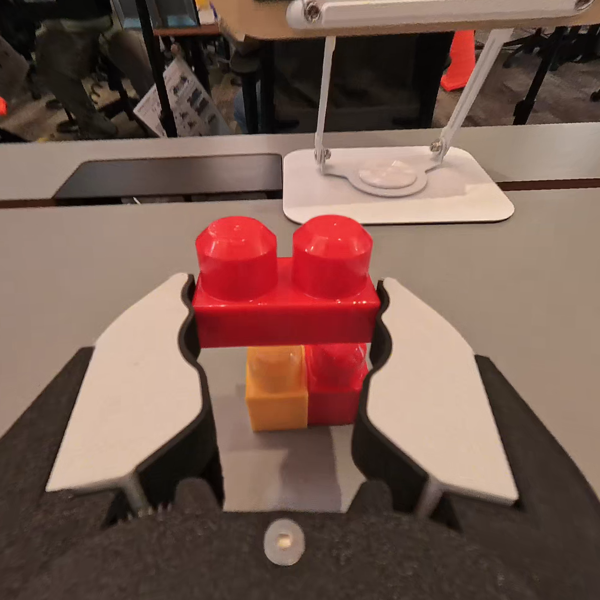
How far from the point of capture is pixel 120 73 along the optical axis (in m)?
2.210

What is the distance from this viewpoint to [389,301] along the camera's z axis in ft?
0.367

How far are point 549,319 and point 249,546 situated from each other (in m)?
0.276

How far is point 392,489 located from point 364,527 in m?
0.021

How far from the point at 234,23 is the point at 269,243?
230 mm

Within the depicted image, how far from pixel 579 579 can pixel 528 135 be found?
563 mm

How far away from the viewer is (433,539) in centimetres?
5.1

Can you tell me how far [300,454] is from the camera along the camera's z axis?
0.186 m

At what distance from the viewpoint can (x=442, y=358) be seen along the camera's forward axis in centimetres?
8.9

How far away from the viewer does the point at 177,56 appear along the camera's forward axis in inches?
52.45

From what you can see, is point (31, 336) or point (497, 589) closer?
point (497, 589)

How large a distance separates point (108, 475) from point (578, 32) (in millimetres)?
5244

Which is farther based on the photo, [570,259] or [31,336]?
[570,259]

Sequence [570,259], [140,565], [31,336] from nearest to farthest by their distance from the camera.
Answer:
[140,565] < [31,336] < [570,259]

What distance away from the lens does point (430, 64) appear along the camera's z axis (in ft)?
2.899

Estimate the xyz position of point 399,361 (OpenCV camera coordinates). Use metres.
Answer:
(0.025, 0.016, 0.088)

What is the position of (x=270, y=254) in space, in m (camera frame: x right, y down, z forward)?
(-0.010, -0.014, 0.111)

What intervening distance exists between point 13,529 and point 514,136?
594 millimetres

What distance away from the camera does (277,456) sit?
185mm

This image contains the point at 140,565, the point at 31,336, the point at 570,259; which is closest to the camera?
the point at 140,565

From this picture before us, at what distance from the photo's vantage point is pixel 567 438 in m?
0.193

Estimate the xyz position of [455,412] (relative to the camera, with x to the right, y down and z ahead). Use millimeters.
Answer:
(33, 24, 75)
